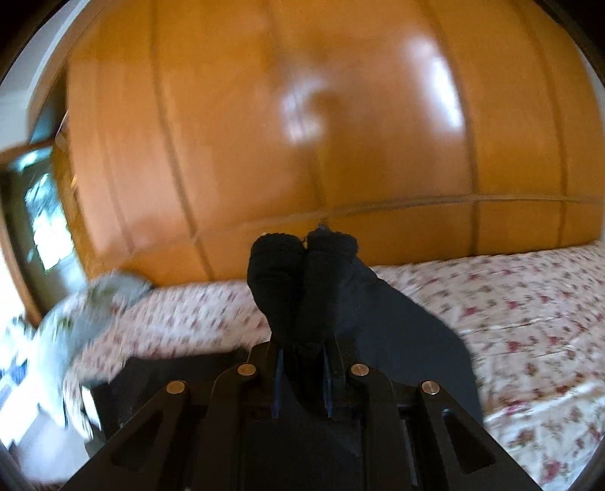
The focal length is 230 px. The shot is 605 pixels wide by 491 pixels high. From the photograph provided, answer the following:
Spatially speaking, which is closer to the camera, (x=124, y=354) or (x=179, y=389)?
(x=179, y=389)

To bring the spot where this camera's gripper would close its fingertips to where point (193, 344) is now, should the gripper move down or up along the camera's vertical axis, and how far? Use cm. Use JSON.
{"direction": "down", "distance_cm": 13.8}

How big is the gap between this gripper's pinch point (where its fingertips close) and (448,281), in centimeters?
42.0

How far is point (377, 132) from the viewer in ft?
1.444

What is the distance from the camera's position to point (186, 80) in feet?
1.461

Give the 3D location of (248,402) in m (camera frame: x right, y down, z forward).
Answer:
(-0.017, 0.045, 0.064)

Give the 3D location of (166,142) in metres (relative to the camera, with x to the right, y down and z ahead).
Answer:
(-0.403, -0.363, 0.549)

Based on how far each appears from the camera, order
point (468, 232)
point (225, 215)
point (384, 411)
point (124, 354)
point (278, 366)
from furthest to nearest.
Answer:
point (225, 215) > point (468, 232) > point (124, 354) > point (278, 366) > point (384, 411)

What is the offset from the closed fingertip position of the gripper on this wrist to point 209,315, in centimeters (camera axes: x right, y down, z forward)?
(-22.5, 9.2, 40.3)

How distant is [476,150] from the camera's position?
39.0 cm

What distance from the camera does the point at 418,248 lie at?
53.8 cm

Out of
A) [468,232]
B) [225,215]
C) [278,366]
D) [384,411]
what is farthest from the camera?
[225,215]

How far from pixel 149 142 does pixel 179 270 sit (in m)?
0.464

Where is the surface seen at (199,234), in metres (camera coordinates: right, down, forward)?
(-0.311, -0.087, 0.671)

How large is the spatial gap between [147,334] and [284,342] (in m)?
0.580

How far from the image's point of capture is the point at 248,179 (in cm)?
56.0

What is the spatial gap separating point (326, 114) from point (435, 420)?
0.552 metres

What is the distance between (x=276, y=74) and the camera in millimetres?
416

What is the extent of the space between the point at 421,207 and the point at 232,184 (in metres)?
0.483

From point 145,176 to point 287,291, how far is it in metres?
0.782

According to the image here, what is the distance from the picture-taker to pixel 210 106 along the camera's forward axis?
18.87 inches

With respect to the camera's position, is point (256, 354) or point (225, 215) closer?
point (256, 354)

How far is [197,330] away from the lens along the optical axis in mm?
483

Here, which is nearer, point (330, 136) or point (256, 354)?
point (256, 354)

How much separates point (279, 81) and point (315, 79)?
0.086m

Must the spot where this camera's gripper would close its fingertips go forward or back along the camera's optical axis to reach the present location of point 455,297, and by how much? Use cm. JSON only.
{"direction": "forward", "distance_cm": 23.8}

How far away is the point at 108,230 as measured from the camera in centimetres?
78.1
